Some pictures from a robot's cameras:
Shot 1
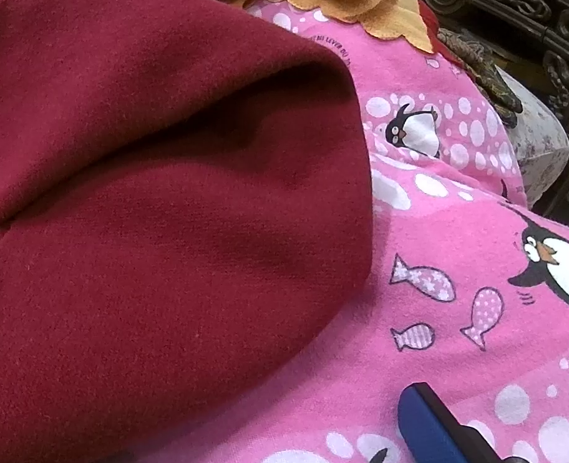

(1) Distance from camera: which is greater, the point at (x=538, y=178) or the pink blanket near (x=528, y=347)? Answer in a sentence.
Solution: The point at (x=538, y=178) is further.
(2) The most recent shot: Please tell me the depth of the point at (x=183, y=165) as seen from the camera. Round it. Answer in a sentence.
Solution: The depth is 4 inches.
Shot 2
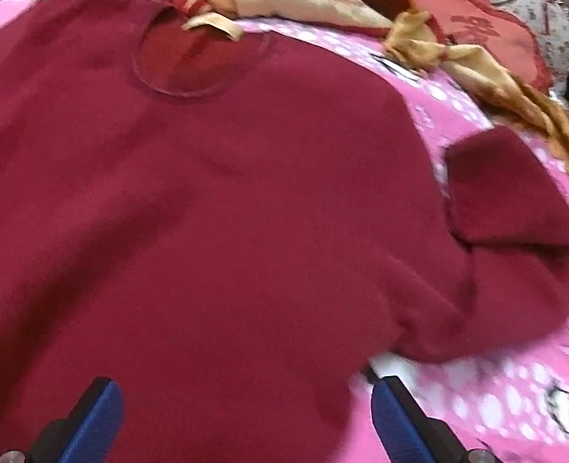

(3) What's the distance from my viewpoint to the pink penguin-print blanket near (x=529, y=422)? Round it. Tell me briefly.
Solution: Close to 9 inches.
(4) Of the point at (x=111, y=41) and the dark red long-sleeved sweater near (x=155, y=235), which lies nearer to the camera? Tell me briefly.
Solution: Going with the dark red long-sleeved sweater near (x=155, y=235).
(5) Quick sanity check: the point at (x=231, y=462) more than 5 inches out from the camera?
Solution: yes
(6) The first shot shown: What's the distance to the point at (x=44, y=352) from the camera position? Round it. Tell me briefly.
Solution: About 3 inches.
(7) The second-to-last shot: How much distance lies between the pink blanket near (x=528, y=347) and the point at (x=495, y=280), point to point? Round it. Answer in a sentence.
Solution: The distance is about 1 inch.
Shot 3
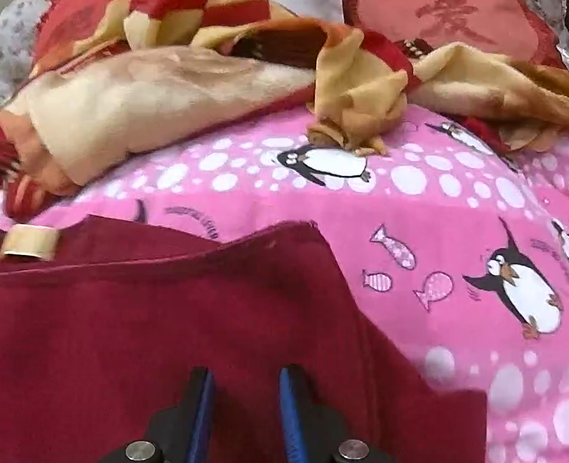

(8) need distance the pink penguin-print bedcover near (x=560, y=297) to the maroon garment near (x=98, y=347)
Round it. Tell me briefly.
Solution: Roughly 8 inches.
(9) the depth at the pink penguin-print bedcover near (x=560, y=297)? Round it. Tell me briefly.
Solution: Maybe 6 inches.
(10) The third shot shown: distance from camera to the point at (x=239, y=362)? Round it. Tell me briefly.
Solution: About 5 inches.
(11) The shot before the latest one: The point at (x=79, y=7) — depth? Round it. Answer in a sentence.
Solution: It's 10 inches away.
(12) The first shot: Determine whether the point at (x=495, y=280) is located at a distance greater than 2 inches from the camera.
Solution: yes
